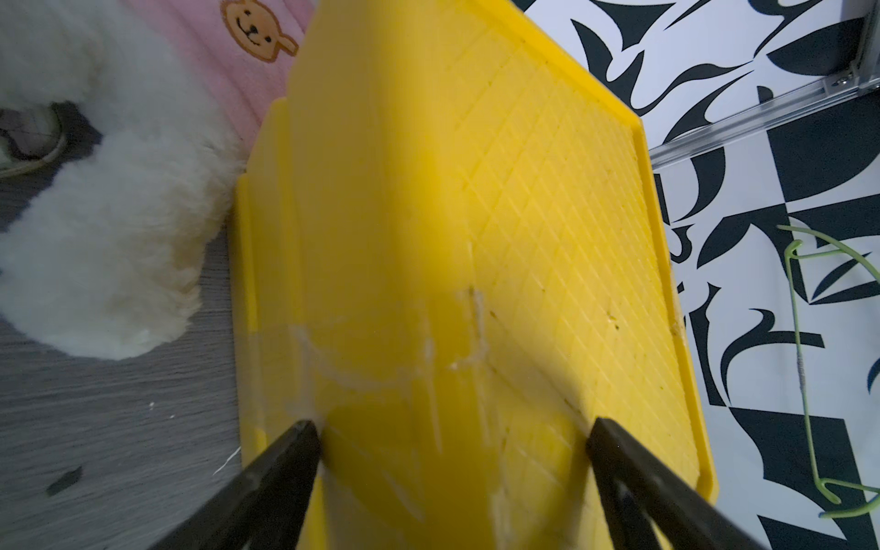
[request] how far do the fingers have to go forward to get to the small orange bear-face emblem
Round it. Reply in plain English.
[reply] The approach depth from the fingertips to the small orange bear-face emblem is about 6 inches.
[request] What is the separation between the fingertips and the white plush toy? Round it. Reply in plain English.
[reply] From the fingertips, the distance to the white plush toy comes to 7 inches.
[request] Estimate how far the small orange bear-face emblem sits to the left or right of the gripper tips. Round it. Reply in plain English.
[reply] The lateral move that lines the hand up with the small orange bear-face emblem is 5 inches to the left.
